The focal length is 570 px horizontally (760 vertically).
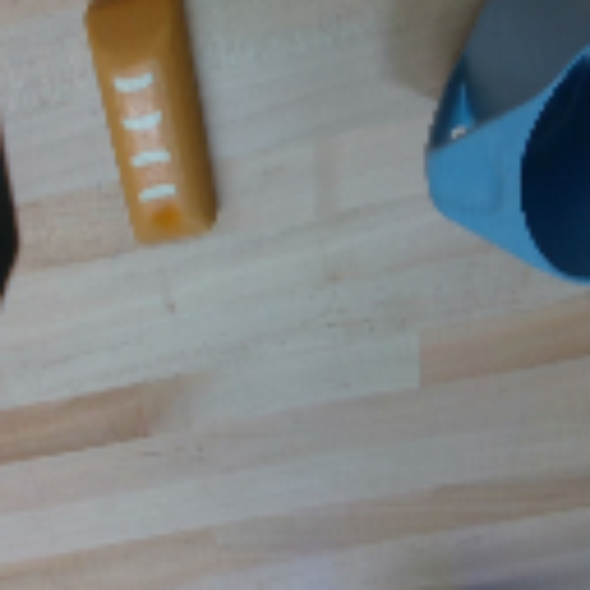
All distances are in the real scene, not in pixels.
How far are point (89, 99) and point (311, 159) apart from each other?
5.16 inches

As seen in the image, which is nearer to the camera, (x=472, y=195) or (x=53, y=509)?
(x=472, y=195)

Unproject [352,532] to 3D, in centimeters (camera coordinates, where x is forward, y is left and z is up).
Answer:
(46.4, -4.6, -14.5)

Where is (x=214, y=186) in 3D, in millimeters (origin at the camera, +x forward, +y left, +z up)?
(351, 50, 49)

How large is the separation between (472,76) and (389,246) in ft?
0.309

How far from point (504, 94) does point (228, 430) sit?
258 millimetres

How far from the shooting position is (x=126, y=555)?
470 millimetres

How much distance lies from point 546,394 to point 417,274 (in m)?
0.123

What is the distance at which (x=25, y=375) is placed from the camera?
0.403 meters

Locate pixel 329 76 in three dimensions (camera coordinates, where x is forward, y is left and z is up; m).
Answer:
(0.330, -0.020, 0.094)

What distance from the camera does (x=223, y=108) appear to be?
33.5 cm

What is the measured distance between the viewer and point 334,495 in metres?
0.448

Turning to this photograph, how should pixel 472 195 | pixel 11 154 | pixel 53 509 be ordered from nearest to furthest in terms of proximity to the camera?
pixel 472 195
pixel 11 154
pixel 53 509

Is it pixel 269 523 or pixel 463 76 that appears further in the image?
pixel 269 523

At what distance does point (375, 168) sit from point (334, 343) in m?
0.098

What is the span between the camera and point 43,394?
40.9cm

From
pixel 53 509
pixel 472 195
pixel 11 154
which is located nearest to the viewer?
pixel 472 195

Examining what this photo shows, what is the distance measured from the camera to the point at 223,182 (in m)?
0.352

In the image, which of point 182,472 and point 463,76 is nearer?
point 463,76

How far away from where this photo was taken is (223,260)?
14.63 inches

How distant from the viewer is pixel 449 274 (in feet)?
1.238

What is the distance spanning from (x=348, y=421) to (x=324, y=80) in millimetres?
188

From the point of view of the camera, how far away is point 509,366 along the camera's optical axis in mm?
403
